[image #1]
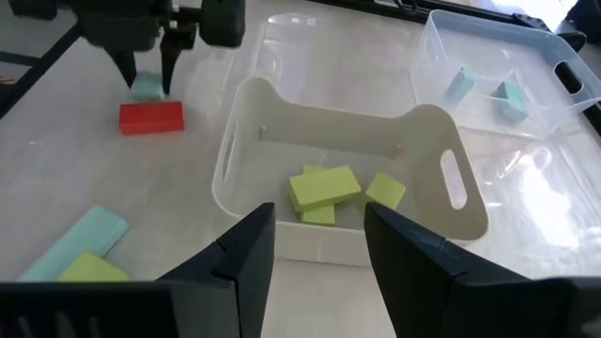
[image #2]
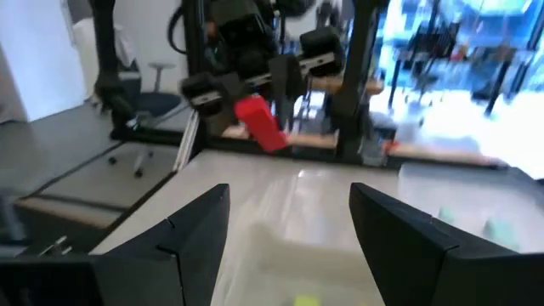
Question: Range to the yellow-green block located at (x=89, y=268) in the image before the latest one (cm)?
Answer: 20.3 cm

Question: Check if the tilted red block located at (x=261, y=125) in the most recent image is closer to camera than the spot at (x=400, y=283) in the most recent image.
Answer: no

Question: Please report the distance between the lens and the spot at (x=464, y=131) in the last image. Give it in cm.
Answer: 311.4 cm

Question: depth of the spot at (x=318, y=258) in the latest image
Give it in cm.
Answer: 33.6 cm

